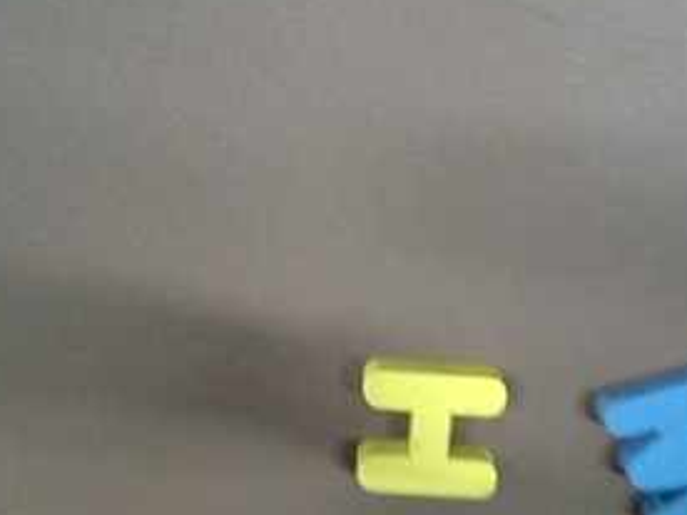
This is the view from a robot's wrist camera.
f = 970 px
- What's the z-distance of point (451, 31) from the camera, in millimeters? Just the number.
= 201
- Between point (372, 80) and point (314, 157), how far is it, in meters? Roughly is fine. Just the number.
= 0.02
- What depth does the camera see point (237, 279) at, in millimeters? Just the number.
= 216
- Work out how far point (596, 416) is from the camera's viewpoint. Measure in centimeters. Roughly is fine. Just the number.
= 22
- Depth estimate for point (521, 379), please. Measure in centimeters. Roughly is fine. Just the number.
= 22
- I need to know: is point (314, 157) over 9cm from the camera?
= yes
